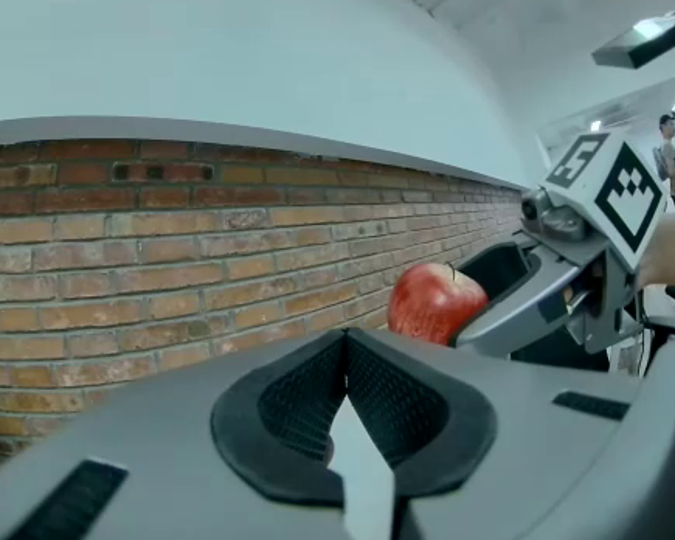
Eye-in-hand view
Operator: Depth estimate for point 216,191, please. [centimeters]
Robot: Its depth is about 49.7 centimeters.
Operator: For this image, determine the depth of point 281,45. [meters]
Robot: 0.422 meters or so.
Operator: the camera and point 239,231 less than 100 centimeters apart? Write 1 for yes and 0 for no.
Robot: 1
